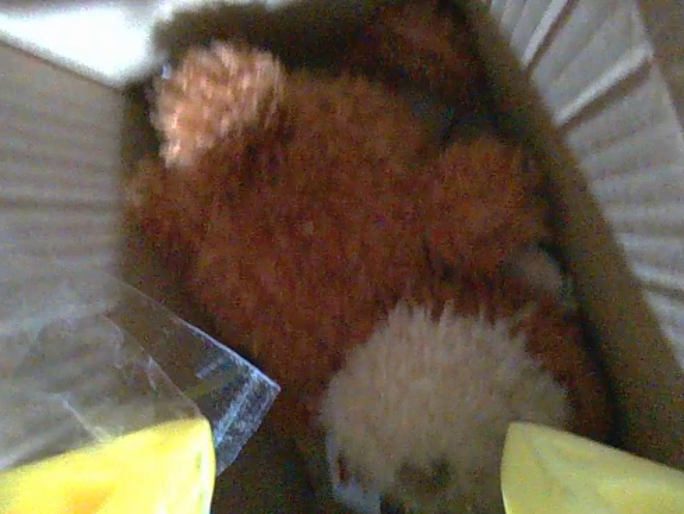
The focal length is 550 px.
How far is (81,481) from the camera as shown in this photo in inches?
2.89

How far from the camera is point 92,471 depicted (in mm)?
73

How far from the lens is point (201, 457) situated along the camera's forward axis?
0.09m

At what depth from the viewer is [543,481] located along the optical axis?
0.240 feet

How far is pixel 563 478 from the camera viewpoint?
7.0 centimetres

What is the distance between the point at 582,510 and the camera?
0.06m

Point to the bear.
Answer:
(323,247)

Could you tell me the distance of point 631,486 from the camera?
0.236 feet
